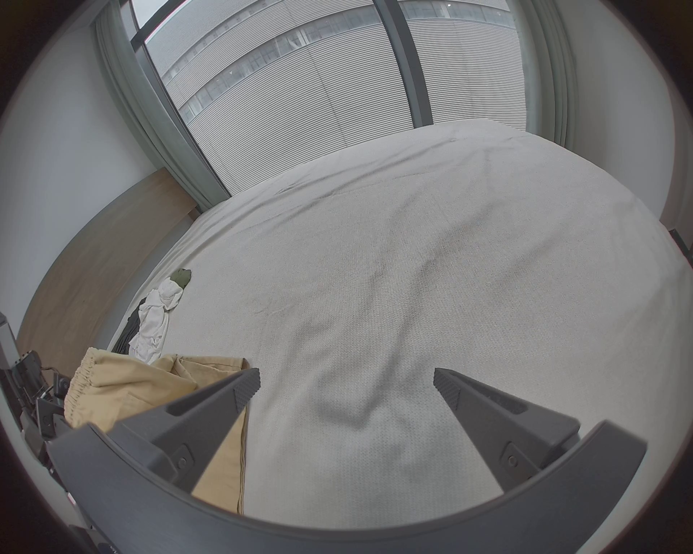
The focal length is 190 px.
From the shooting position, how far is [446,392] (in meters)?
0.074

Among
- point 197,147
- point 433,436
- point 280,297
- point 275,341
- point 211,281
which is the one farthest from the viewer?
point 197,147

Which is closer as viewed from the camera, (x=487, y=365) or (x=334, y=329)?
(x=487, y=365)

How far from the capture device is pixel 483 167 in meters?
0.315

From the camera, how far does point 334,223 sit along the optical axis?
342 millimetres

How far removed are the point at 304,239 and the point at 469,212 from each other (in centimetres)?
28.3

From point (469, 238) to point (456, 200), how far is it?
100 millimetres

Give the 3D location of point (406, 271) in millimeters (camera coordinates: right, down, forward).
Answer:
(71, -8, 213)

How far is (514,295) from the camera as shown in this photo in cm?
14.4

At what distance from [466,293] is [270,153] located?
1296 millimetres

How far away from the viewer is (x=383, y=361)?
0.508 ft

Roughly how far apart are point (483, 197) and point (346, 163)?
49.9 centimetres

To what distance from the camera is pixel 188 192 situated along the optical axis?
100.5 cm

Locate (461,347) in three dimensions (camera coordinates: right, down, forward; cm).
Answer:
(9.8, 5.8, 13.8)

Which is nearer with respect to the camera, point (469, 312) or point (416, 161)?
point (469, 312)

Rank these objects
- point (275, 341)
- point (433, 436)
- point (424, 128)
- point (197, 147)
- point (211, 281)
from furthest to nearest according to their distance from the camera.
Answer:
point (197, 147)
point (424, 128)
point (211, 281)
point (275, 341)
point (433, 436)

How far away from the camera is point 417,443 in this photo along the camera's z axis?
0.340 ft

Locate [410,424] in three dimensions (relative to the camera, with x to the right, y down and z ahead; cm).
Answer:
(4.9, 11.0, 11.5)

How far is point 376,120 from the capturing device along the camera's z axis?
2.840ft

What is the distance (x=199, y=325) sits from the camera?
0.297 metres

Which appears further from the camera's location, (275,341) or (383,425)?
(275,341)

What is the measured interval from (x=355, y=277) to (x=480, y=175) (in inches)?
13.28

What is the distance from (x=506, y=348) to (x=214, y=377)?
12.42 inches
